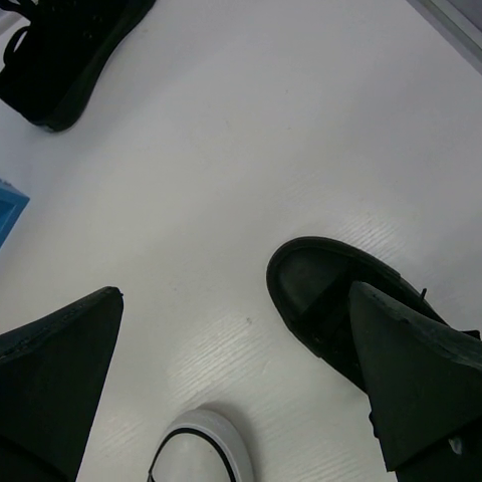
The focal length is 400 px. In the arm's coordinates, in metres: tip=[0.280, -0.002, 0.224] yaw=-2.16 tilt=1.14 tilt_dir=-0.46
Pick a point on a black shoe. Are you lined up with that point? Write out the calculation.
Black shoe: pixel (48, 77)
Spot straight below the gripper: (298, 319)
Error right in the image ≈ -0.236 m
Error up in the image ≈ 0.239 m
Image right, in the arm's axes = (cos(yaw), sin(yaw)) = (cos(-2.16), sin(-2.16)) = (-0.556, -0.831)
Image up, in the arm's axes = (-sin(yaw), cos(yaw)) = (0.831, -0.556)
Move = error right × image right + error up × image up = -0.236 × (-0.556, -0.831) + 0.239 × (0.831, -0.556) = (0.330, 0.063) m
New position = tip + move = (0.280, -0.002) + (0.330, 0.063) = (0.610, 0.061) m
Length of the move = √(0.330² + 0.063²) = 0.336 m
Lined up (within 0.02 m)? 0.336 ≥ 0.02, so no
